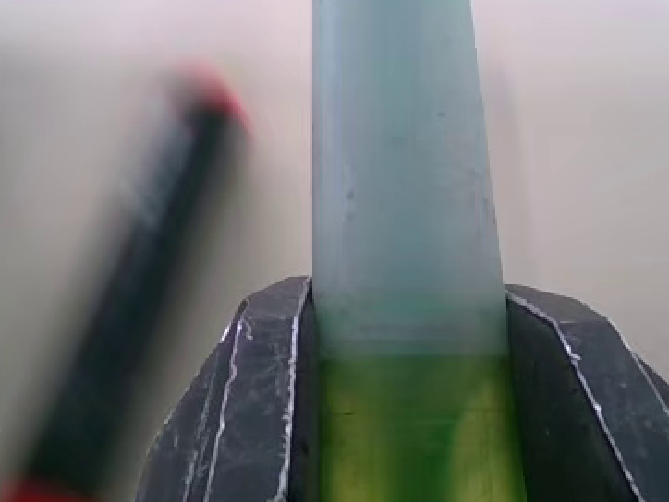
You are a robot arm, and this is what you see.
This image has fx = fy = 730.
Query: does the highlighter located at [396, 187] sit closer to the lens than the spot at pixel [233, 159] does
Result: Yes.
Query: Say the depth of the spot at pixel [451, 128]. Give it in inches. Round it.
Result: 4 in.
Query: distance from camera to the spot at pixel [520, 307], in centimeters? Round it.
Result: 9 cm.
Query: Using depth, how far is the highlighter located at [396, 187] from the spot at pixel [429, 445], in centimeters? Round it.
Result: 3 cm.
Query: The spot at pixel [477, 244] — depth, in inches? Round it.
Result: 4 in.
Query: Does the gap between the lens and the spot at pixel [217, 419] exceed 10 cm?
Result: No.
